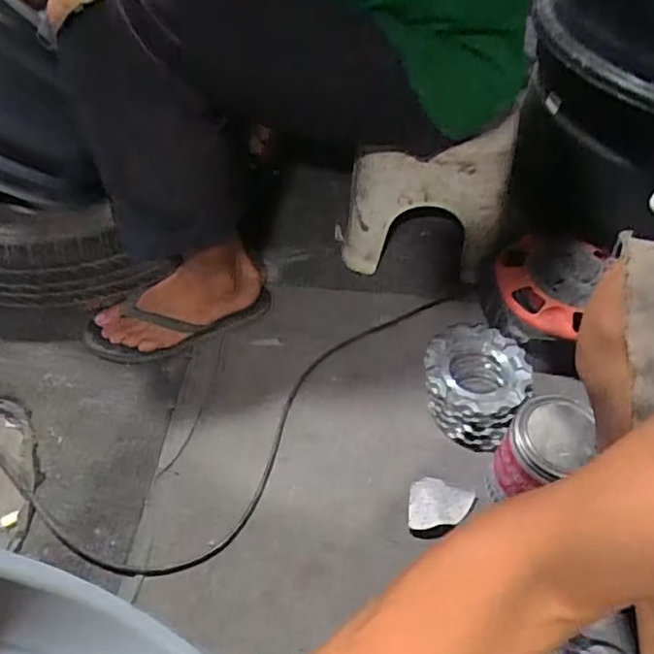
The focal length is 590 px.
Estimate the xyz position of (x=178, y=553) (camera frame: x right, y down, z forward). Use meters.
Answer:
(-0.163, 0.248, 0.645)

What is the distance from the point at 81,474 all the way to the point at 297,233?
0.47m

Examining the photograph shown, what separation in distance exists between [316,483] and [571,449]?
0.29 m

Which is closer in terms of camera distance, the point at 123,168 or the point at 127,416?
the point at 123,168

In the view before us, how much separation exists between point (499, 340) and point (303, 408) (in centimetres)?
26.9

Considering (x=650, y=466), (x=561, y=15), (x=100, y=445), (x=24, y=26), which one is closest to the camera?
(x=650, y=466)

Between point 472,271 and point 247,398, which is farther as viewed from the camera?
point 472,271

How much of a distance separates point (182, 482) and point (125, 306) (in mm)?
255

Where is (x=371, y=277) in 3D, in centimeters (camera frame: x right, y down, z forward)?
(6.7, -7.4, 88.8)

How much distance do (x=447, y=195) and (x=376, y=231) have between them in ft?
0.38

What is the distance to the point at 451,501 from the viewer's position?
26.91 inches

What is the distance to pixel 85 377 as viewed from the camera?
0.76m

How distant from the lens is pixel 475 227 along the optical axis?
812 mm

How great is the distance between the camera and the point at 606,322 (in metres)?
0.41

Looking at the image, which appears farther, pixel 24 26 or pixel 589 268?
pixel 589 268

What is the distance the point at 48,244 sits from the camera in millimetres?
704

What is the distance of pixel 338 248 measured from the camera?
90.1 centimetres

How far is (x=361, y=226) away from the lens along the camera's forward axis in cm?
83.8

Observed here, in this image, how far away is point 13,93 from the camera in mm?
646

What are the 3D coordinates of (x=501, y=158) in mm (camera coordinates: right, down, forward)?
(227, -219, 766)

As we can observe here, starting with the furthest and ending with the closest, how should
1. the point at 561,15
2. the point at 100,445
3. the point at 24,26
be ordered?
the point at 561,15 > the point at 100,445 > the point at 24,26

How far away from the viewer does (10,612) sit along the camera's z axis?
0.42m

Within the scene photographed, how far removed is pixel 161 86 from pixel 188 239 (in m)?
0.18
